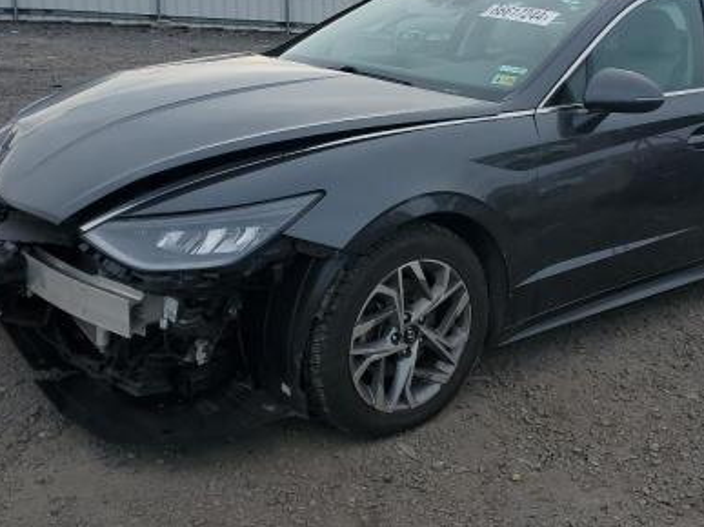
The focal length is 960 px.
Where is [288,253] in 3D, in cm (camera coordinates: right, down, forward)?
(-19, -3, 295)

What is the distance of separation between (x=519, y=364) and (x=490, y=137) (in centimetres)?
110

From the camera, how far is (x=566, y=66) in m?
3.74

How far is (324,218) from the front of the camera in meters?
3.00

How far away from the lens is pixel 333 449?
333cm

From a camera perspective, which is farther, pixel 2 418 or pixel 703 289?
pixel 703 289

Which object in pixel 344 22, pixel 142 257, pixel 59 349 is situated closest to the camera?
pixel 142 257

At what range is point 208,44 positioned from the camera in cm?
1681

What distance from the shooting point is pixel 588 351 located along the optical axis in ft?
13.8

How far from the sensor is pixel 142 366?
9.93 feet

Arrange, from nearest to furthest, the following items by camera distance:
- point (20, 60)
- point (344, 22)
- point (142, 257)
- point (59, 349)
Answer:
point (142, 257) → point (59, 349) → point (344, 22) → point (20, 60)

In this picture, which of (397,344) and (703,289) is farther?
(703,289)

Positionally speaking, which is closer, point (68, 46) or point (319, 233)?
point (319, 233)

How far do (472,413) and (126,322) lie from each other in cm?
140

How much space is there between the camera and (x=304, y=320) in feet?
9.89

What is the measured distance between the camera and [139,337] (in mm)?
3001

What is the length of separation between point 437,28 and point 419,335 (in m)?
1.60

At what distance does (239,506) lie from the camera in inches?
119

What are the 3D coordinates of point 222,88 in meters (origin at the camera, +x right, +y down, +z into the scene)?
(-0.50, -0.68, 3.72)

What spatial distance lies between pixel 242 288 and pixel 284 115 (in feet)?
2.33

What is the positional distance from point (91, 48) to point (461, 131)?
40.7 feet

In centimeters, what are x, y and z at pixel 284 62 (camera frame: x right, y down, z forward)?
(-30, -91, 432)

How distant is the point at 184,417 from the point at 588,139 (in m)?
1.87
